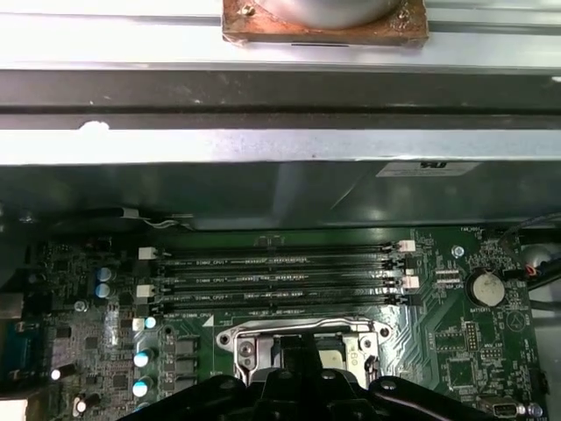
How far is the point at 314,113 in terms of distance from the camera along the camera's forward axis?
69 millimetres

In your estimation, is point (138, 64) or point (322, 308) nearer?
point (322, 308)

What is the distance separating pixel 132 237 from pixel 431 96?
0.186 m

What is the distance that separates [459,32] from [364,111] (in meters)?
0.092

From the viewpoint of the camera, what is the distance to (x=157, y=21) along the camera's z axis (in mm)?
257

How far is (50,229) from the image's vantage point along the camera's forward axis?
0.173 metres

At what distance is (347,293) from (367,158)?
6.06 inches

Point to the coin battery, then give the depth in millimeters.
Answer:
(483, 288), 210 millimeters

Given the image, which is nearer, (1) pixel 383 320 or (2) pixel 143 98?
(2) pixel 143 98

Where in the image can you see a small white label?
(421, 167)

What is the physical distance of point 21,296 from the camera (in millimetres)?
174

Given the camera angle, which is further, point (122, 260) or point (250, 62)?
point (250, 62)

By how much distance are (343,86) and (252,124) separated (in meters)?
0.020

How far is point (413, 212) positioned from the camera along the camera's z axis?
179mm

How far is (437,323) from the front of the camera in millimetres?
210

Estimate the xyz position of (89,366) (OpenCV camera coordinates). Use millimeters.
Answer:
(-106, 85, 193)

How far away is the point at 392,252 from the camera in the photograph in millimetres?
208

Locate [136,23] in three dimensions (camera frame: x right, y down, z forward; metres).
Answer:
(-0.105, -0.141, 0.255)

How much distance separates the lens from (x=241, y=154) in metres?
0.066
